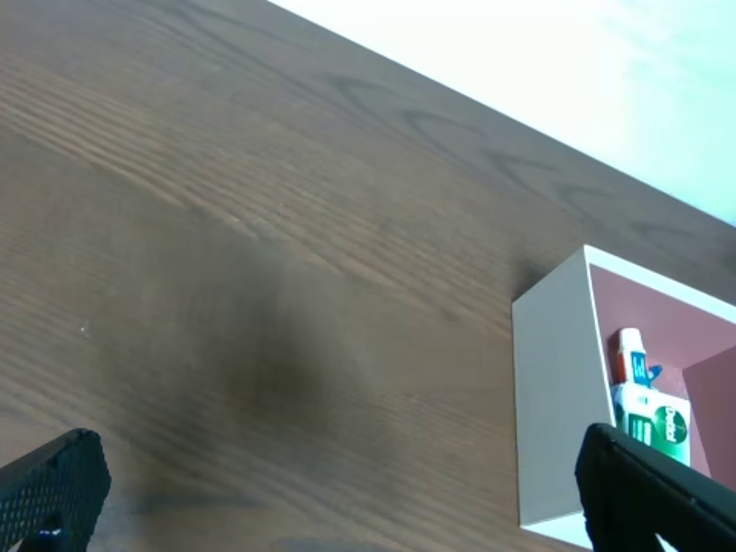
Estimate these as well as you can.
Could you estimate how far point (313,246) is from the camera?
409 millimeters.
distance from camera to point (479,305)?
443 millimeters.
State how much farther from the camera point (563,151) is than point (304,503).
355 millimeters.
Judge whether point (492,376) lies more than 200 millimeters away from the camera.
Yes.
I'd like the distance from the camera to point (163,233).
360 millimeters.
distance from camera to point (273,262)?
383 millimeters.
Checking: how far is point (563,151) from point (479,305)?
316 millimeters.
